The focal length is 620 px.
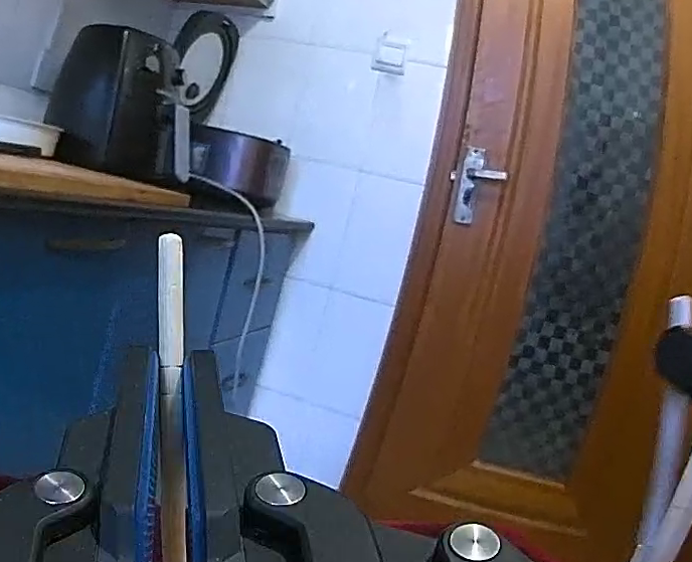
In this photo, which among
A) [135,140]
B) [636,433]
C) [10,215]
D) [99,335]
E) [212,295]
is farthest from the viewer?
[636,433]

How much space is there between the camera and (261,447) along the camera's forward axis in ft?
0.304

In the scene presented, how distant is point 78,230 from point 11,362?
17.7 centimetres

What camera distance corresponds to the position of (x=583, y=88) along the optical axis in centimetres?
137.1

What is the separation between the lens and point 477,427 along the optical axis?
1.462m

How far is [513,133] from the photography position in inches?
55.30

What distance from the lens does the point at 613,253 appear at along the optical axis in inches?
54.64

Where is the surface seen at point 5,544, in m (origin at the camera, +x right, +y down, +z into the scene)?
(-0.038, 0.033, 0.062)

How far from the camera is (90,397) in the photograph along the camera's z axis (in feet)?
2.676

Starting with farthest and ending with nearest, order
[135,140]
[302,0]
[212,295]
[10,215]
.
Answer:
[302,0], [212,295], [135,140], [10,215]

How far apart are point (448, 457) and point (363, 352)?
13.41 inches

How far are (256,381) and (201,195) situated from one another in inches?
21.27

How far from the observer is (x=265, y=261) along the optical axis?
1.366m

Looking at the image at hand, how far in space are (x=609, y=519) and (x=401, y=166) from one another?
1.040 metres

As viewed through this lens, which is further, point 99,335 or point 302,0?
point 302,0

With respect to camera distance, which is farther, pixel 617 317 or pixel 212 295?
pixel 617 317

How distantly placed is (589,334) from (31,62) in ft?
4.589

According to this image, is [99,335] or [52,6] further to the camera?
[52,6]

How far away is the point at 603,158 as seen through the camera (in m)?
1.375

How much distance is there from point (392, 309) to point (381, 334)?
0.219ft

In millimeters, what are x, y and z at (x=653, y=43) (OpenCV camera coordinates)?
(797, -533, 1328)

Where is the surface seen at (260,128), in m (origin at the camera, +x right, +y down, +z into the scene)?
(-0.215, -0.391, 1.551)

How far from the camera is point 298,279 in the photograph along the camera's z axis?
1.554 meters
